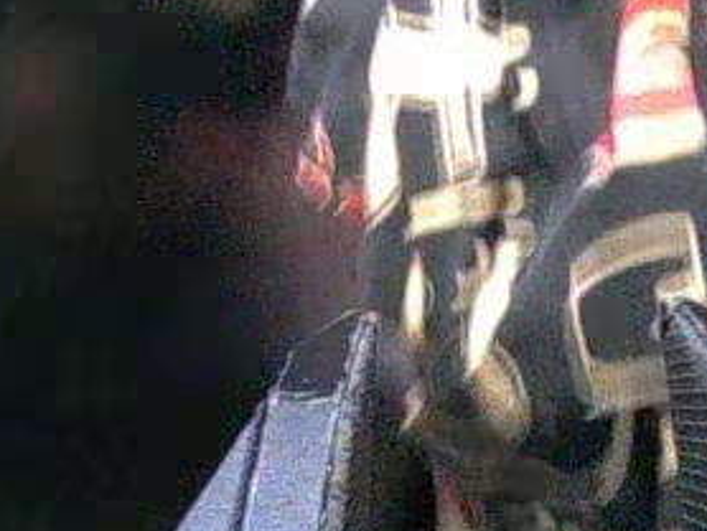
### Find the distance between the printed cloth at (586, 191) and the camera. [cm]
24

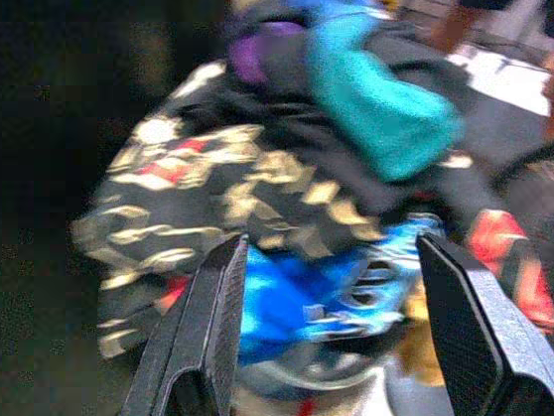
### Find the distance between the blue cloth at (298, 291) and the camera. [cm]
25

